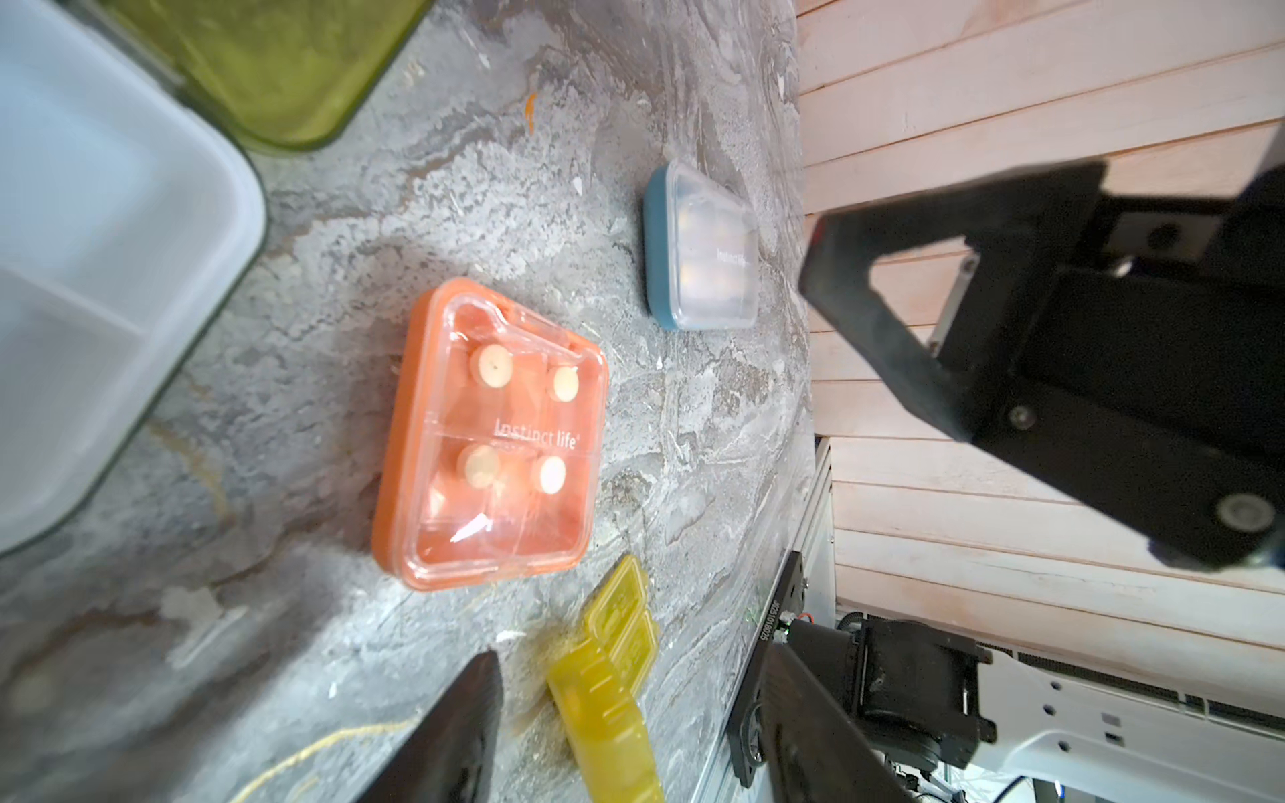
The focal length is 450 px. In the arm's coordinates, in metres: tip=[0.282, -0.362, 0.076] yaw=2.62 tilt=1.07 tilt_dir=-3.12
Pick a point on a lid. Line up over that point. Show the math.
Lid: at (488, 489)
Going straight down, the gripper lands at: (453, 601)
Gap right in the picture ≈ -0.002 m
Gap up in the picture ≈ 0.032 m
Picture right, in the arm's axes = (cos(yaw), sin(yaw)) = (cos(2.62), sin(2.62)) = (-0.867, 0.498)
Picture up, in the arm's axes = (-sin(yaw), cos(yaw)) = (-0.498, -0.867)
Move = gap right · picture right + gap up · picture up = -0.002 · (-0.867, 0.498) + 0.032 · (-0.498, -0.867) = (-0.014, -0.029) m
Target = tip + move = (0.282, -0.362) + (-0.014, -0.029) = (0.268, -0.391) m
Length of the move = √((-0.014)² + (-0.029)²) = 0.032 m
Lined up already (within 0.02 m)? 0.032 ≥ 0.02, so no
